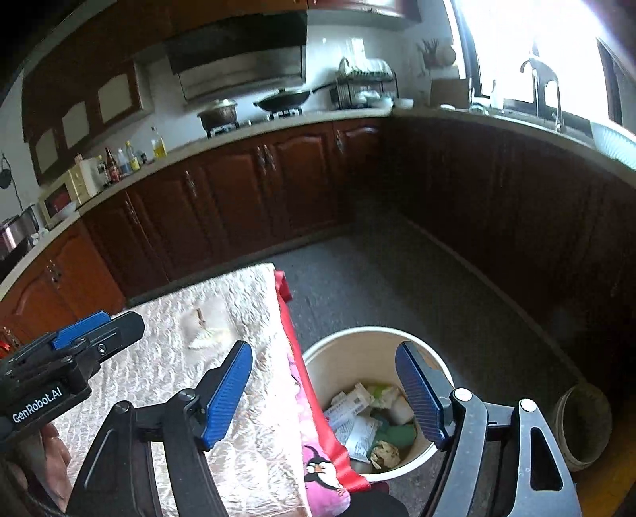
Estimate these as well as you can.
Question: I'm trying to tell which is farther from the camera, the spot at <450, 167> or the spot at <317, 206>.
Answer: The spot at <317, 206>.

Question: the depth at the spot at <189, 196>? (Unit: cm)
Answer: About 114.2 cm.

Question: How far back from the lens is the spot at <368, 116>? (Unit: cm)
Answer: About 119.4 cm.

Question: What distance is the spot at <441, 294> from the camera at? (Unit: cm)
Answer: About 110.5 cm.

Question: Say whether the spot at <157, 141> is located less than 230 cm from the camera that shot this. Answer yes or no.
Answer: Yes.

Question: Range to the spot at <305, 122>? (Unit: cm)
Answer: About 112.0 cm.

